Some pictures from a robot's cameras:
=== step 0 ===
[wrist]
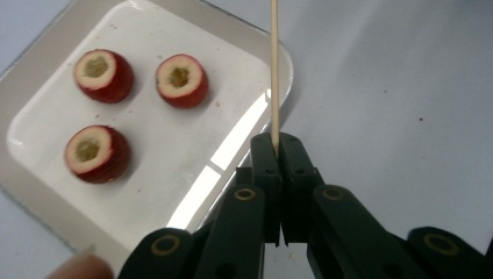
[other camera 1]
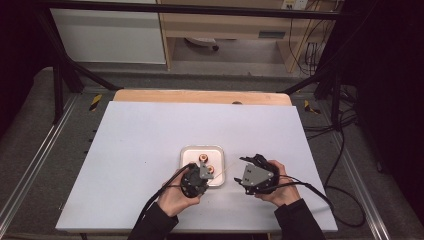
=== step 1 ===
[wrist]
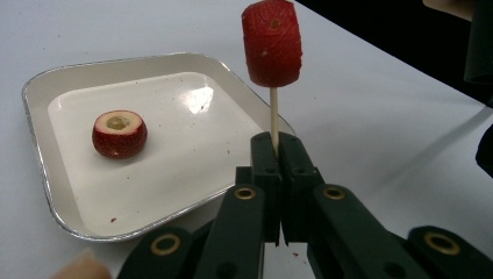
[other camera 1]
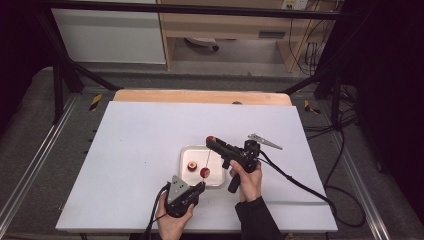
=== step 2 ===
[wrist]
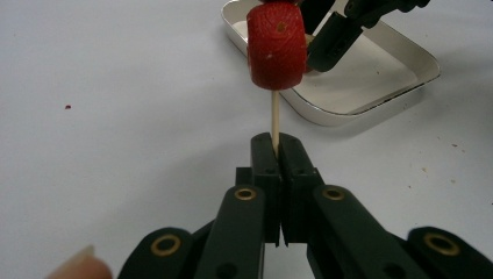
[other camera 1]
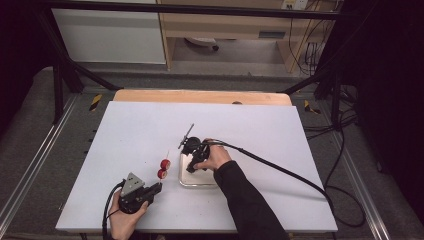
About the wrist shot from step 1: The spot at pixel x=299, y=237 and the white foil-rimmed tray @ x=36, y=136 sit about 15.0 cm from each other.
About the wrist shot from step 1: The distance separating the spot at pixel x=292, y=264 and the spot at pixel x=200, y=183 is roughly 7.1 cm.
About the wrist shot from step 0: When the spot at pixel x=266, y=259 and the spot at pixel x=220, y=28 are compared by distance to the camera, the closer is the spot at pixel x=266, y=259.
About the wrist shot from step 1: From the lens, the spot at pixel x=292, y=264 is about 13.6 cm away.
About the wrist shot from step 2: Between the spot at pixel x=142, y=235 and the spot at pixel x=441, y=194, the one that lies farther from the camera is the spot at pixel x=441, y=194.
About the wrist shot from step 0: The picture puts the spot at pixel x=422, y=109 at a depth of 14.6 cm.
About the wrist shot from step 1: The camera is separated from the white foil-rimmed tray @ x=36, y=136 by 13.9 cm.
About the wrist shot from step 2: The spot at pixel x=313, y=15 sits 19.8 cm from the camera.
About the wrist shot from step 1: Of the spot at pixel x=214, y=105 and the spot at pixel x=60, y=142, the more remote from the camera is the spot at pixel x=214, y=105.
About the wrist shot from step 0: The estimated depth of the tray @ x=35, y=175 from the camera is 14.9 cm.
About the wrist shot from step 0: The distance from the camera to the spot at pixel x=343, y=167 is 14.1 cm.
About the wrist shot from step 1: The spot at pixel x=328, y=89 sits 28.6 cm from the camera.
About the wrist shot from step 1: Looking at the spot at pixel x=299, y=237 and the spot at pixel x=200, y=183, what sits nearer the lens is the spot at pixel x=299, y=237.
